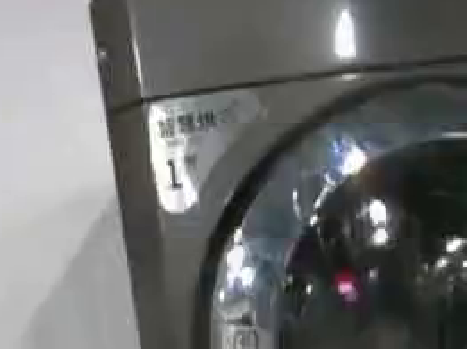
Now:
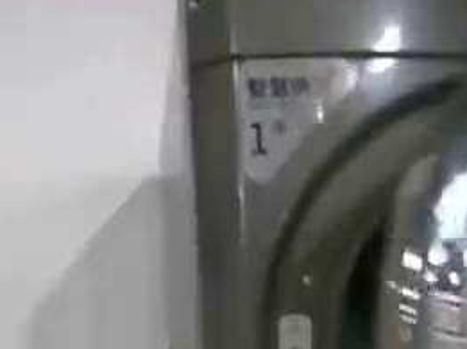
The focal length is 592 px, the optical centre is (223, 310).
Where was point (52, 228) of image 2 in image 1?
[37, 245]
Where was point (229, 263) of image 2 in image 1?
[159, 291]
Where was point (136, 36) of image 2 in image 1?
hidden
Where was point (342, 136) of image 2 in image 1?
[254, 160]
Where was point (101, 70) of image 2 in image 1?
[67, 89]
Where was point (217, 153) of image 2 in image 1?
[138, 190]
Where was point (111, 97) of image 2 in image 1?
[80, 114]
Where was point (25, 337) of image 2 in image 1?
out of view
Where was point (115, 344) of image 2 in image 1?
out of view
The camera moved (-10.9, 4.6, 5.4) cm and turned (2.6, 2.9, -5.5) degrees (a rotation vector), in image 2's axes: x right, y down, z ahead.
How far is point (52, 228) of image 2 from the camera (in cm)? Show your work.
Match in image 1: (37, 245)
Lens distortion: small
Without the rotation = (37, 245) rotated by (-2.6, -2.9, 5.5) degrees = (10, 252)
Disparity in x = 10 - 52 = -42 px
Pixels from centre = 10 - 223 = -213 px
Depth = (focal length × move right - pixels from centre × move ahead) / disparity = (592 × (-10.9) - (-213) × 5.4) / (-42) = (-6452.8 - (-1150.2)) / (-42) = -5302.6 / (-42) = 126.3 cm
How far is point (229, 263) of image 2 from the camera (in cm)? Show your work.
Match in image 1: (159, 291)
Lens distortion: small
Without the rotation = (159, 291) rotated by (-2.6, -2.9, 5.5) degrees = (129, 310)
Disparity in x = 129 - 229 = -100 px
Pixels from centre = 129 - 223 = -94 px
Depth = (focal length × move right - pixels from centre × move ahead) / disparity = (592 × (-10.9) - (-94) × 5.4) / (-100) = (-6452.8 - (-507.6)) / (-100) = -5945.2 / (-100) = 59.5 cm
